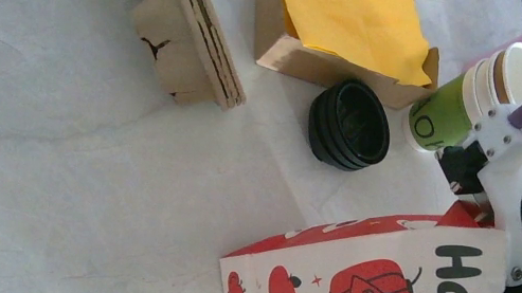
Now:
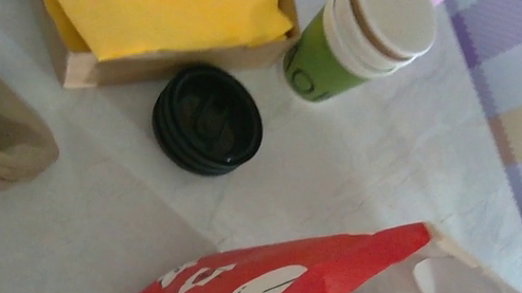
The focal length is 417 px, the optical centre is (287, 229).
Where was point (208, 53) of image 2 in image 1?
[370, 74]
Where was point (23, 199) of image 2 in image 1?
[202, 127]
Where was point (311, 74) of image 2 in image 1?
[435, 122]
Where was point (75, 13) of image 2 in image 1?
[294, 12]
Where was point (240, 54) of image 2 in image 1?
[389, 86]
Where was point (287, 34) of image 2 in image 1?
[425, 86]
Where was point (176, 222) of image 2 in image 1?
[297, 194]
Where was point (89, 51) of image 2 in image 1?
[297, 38]
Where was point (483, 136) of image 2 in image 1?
out of view
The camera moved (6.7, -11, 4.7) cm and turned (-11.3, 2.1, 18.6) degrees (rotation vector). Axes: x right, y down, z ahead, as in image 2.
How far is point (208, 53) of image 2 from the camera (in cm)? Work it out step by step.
In image 1: (370, 74)
Lens distortion: small
Corrected for the turn = (370, 74) rotated by (11.3, -2.1, -18.6) degrees = (289, -45)
Disparity in y = -45 - 53 = -98 px
Pixels from centre = -45 - 229 = -274 px
Depth = (focal length × move down - pixels from centre × move ahead) / disparity = (417 × (-11) - (-274) × 4.7) / (-98) = (-4587 - (-1287.8)) / (-98) = -3299.2 / (-98) = 33.7 cm
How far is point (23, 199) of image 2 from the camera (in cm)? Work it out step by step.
In image 1: (202, 127)
Lens distortion: small
Corrected for the turn = (202, 127) rotated by (11.3, -2.1, -18.6) degrees = (136, 73)
Disparity in y = 73 - 199 = -126 px
Pixels from centre = 73 - 229 = -156 px
Depth = (focal length × move down - pixels from centre × move ahead) / disparity = (417 × (-11) - (-156) × 4.7) / (-126) = (-4587 - (-733.2)) / (-126) = -3853.8 / (-126) = 30.6 cm
